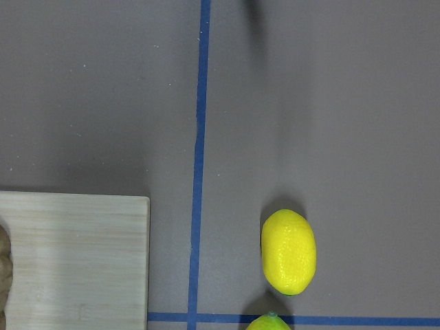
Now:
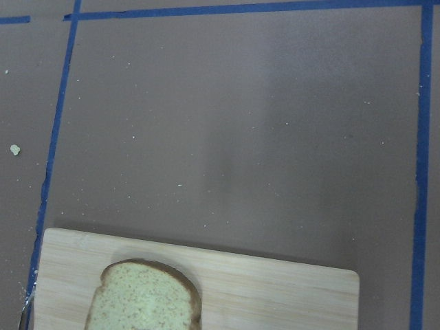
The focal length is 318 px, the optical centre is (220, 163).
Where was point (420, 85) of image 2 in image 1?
[200, 31]
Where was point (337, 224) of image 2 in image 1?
[133, 158]
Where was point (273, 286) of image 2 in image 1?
[75, 217]
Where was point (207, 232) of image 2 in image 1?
[14, 175]
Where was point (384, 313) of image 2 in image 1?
[172, 227]
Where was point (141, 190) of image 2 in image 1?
out of view
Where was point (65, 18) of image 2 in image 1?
out of view
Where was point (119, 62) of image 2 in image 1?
out of view
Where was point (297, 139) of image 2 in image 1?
[95, 81]
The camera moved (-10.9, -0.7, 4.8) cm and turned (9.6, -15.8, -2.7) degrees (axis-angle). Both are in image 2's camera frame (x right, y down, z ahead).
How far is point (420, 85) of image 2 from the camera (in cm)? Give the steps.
Same point in image 1: (200, 31)
Lens distortion: small
With the camera's turn undone = (200, 31) rotated by (-9.6, 15.8, 2.7) degrees = (293, 89)
Parallax in x = 293 - 420 = -127 px
Pixels from centre = 293 - 220 = 73 px
Depth = (focal length × move right - pixels from centre × move ahead) / parallax = (318 × (-10.9) - 73 × 4.8) / (-127) = (-3466.2 - 350.4) / (-127) = -3816.6 / (-127) = 30.1 cm
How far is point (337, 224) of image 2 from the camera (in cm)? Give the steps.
Same point in image 1: (133, 158)
Lens distortion: small
With the camera's turn undone = (133, 158) rotated by (-9.6, 15.8, 2.7) degrees = (222, 209)
Parallax in x = 222 - 337 = -115 px
Pixels from centre = 222 - 220 = 2 px
Depth = (focal length × move right - pixels from centre × move ahead) / parallax = (318 × (-10.9) - 2 × 4.8) / (-115) = (-3466.2 - 9.6) / (-115) = -3475.8 / (-115) = 30.2 cm
